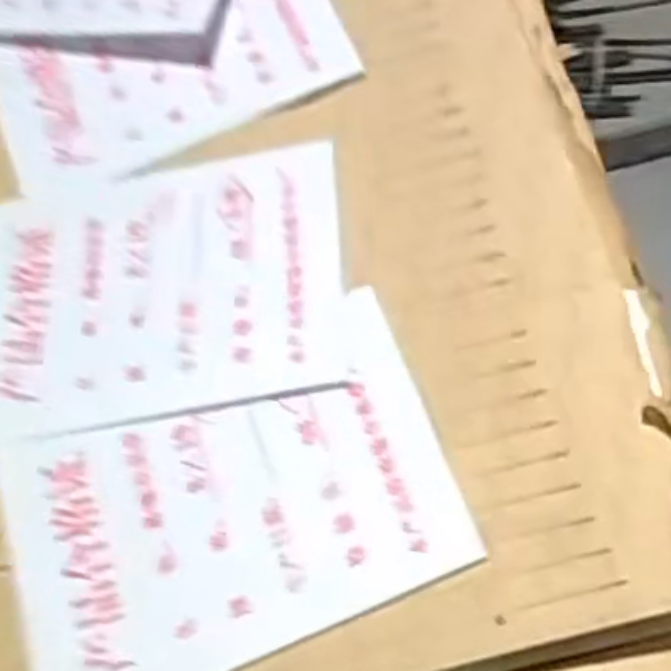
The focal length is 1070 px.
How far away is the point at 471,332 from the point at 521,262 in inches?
0.96

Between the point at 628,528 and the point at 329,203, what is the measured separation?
0.117m

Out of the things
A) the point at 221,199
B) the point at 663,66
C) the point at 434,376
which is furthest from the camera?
the point at 663,66

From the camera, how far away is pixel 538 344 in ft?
0.850

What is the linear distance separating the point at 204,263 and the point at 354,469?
0.075 metres

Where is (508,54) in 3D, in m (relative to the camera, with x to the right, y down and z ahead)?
(0.050, -0.082, 0.308)

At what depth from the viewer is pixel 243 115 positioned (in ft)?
1.027

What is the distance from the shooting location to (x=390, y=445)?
10.10 inches

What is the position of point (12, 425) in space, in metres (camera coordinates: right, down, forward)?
(-0.083, 0.023, 0.282)

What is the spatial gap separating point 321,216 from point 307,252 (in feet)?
0.037

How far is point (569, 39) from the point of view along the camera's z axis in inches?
60.45

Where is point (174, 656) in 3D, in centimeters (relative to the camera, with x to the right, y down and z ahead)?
(-3.6, 7.3, 24.8)

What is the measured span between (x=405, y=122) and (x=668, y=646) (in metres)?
0.154

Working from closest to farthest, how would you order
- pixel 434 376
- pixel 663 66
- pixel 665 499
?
pixel 665 499 < pixel 434 376 < pixel 663 66

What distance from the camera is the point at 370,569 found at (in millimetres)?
246

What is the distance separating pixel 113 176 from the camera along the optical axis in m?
0.313

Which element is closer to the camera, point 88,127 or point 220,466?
point 220,466

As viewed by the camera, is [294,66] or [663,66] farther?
[663,66]

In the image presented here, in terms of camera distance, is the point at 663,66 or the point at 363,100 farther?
the point at 663,66

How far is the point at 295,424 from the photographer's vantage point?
0.264 metres

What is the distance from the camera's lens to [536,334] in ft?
0.854

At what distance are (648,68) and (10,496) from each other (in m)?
1.387

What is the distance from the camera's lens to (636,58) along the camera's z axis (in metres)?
1.498
